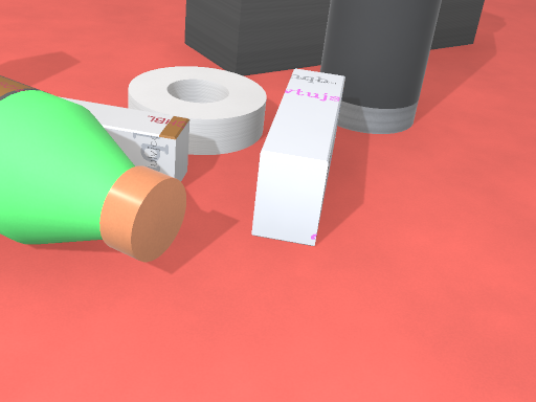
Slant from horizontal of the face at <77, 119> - 27°
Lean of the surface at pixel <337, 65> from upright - 0°
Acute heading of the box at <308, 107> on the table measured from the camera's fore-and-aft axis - 6°
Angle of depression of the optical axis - 31°
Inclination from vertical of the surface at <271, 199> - 0°
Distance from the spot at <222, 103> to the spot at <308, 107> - 2.4 inches
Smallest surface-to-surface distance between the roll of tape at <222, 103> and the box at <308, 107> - 0.5 inches
